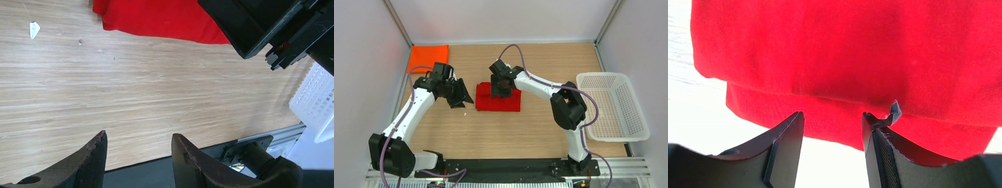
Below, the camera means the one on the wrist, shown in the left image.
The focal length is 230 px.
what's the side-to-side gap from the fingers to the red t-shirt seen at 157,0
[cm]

Right by 1.6 centimeters

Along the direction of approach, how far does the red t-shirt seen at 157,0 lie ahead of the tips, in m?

0.144 meters

